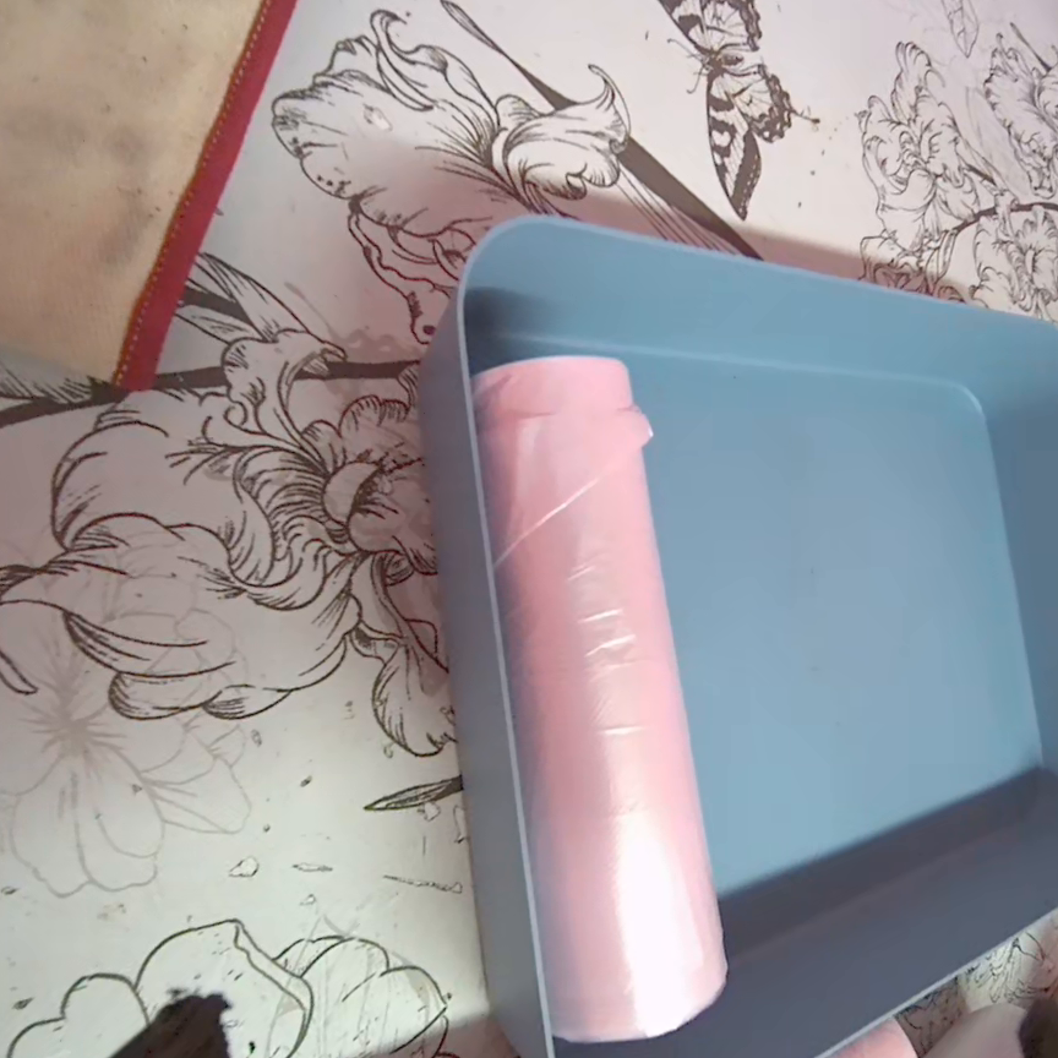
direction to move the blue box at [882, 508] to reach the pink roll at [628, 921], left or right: left
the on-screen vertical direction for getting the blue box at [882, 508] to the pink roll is down
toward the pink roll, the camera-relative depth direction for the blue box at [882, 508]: closer
